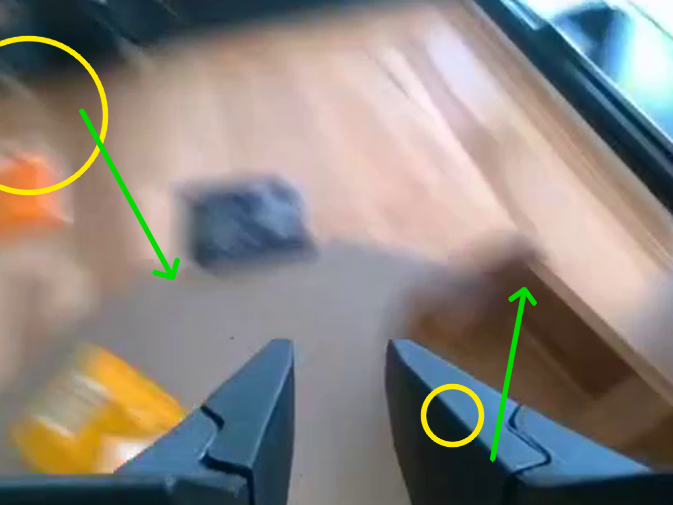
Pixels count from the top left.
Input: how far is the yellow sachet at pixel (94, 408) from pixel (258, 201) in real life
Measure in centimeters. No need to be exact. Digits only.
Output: 16
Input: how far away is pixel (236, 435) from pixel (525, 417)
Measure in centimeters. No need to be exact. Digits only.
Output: 4
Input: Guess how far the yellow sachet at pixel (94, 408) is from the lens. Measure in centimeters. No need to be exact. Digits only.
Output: 26
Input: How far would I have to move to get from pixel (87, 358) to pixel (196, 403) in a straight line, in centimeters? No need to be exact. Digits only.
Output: 7
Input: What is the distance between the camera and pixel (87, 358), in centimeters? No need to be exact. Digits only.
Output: 28
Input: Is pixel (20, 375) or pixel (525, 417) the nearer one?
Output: pixel (525, 417)
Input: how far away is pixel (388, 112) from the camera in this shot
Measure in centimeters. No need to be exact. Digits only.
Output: 41
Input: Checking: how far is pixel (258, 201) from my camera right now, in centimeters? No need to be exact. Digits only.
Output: 35
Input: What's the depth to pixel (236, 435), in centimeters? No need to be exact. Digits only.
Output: 6
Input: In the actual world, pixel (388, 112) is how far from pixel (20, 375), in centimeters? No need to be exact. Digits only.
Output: 30
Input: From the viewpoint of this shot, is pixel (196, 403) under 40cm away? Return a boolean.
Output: true
